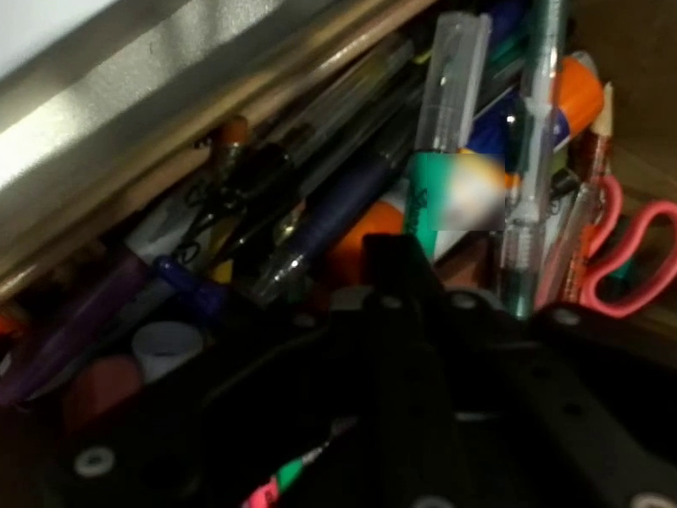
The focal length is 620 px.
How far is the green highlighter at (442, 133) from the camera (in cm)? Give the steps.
True size ≈ 1.5 cm
Edges: (417, 128), (467, 138)
Size in the image = √((467 − 417)² + (138 − 128)²) = 51 px
Depth = focal length × true size / size in the image = 620 × 1.5 / 51 = 18.2 cm
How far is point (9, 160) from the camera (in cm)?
21.8
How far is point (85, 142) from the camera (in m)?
0.23
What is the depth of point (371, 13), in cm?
14.8
